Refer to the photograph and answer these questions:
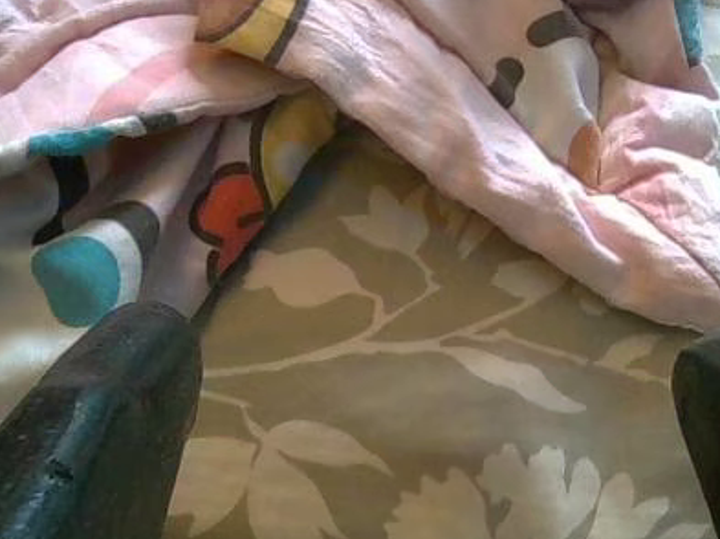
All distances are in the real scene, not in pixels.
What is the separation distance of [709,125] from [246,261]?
0.568ft

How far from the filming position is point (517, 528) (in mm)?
233

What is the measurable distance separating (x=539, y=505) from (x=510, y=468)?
0.59 inches

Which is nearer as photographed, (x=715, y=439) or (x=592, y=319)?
(x=715, y=439)

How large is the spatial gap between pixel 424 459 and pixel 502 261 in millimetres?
72

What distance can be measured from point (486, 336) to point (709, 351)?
0.152 meters

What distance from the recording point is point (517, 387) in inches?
9.35

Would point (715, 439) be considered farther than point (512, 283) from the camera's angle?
No

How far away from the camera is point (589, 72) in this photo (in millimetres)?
266

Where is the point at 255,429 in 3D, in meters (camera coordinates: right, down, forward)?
(-0.036, 0.055, 0.249)

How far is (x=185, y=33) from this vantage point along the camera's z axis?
0.251 metres

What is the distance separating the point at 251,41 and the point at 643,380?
0.163 m

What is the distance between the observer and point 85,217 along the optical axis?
0.760 ft

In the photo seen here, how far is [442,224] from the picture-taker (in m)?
0.262

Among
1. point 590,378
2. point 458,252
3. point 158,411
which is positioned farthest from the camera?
point 458,252

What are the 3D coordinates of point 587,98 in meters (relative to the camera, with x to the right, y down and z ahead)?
(0.081, -0.061, 0.265)

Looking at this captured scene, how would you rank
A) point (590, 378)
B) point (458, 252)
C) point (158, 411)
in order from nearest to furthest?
point (158, 411), point (590, 378), point (458, 252)

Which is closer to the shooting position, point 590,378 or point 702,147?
point 590,378

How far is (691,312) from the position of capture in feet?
0.746

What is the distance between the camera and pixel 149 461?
80 mm

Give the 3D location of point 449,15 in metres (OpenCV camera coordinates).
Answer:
(0.029, -0.083, 0.248)

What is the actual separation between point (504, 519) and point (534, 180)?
4.32 inches

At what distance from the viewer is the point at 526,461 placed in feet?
0.766
